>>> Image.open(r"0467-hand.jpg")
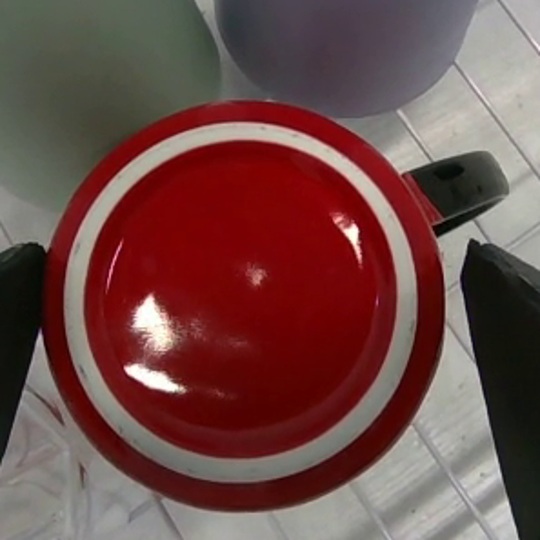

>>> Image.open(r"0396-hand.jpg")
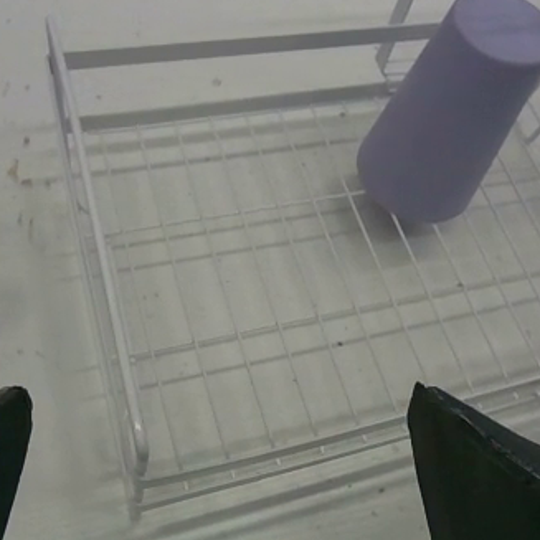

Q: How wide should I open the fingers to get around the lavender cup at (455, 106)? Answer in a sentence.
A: The breadth of the lavender cup at (455, 106) is about 7.1 centimeters.
